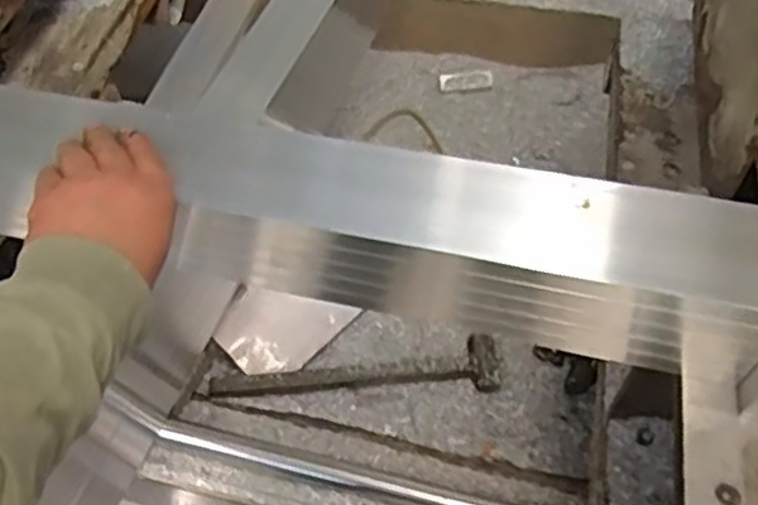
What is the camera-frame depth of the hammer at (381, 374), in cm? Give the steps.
Edges: (209, 379), (501, 375)
True size parallel to the image plane ≈ 37.6 cm
Size in the image = √((501 - 209)² + (379 - 375)²) = 292 px
Focal length ≈ 790 px
Depth = focal length · true size / size in the image = 790 · 37.6 / 292 = 101.7 cm
